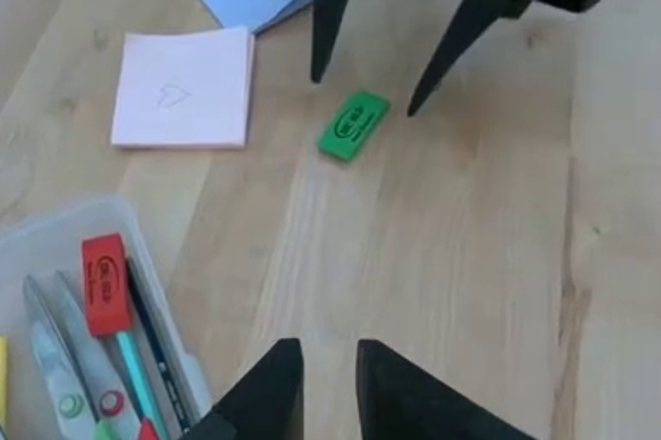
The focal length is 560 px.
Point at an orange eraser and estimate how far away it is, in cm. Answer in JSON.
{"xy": [100, 249], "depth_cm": 27.5}
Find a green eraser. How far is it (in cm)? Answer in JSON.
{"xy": [351, 126], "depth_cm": 30.4}
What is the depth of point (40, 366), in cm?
25.7
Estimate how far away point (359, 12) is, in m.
0.346
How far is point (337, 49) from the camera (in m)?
0.335
